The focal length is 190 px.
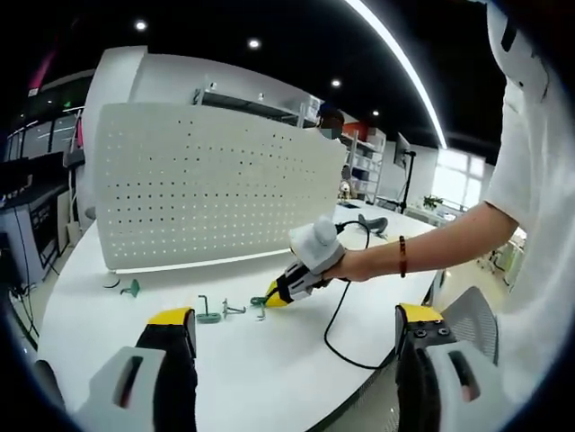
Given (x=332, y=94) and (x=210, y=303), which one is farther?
(x=332, y=94)

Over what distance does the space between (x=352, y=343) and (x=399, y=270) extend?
152mm

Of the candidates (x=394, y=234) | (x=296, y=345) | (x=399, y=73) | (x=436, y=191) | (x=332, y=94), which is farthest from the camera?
(x=436, y=191)

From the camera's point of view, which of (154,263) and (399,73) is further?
(399,73)

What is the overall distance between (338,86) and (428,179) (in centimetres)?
372.5

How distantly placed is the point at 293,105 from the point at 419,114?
10.123ft

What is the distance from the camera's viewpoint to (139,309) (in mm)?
237

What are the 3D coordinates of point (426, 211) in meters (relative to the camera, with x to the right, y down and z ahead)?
(2.359, -0.151, 2.740)

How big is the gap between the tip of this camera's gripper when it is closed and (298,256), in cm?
16.9

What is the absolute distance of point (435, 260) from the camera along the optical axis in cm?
22.8

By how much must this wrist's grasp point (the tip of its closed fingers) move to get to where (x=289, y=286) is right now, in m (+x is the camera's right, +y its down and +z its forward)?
(-0.002, 0.066, 0.198)

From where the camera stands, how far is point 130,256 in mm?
308

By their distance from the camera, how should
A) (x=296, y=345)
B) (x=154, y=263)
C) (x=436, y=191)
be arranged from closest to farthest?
(x=296, y=345), (x=154, y=263), (x=436, y=191)

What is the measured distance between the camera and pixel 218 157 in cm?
37.9

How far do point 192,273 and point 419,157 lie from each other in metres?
6.22

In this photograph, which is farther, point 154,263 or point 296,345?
point 154,263

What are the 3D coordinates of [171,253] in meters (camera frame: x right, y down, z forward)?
(-0.282, 0.076, 0.373)

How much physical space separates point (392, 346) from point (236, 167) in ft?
1.63

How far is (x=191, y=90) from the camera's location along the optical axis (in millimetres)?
1957

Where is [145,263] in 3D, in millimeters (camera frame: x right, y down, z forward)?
(-342, 99, 336)

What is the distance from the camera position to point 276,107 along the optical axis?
2329mm

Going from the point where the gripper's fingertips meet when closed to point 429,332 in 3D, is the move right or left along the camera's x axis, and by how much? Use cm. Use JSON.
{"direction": "right", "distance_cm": 7.0}

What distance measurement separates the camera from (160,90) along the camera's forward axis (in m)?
1.66

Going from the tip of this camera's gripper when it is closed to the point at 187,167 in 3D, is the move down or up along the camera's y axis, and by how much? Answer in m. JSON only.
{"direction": "up", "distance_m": 0.160}

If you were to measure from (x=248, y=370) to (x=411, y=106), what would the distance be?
4747 mm

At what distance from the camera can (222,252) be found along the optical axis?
1.509 feet

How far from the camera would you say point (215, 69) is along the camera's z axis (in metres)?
2.01
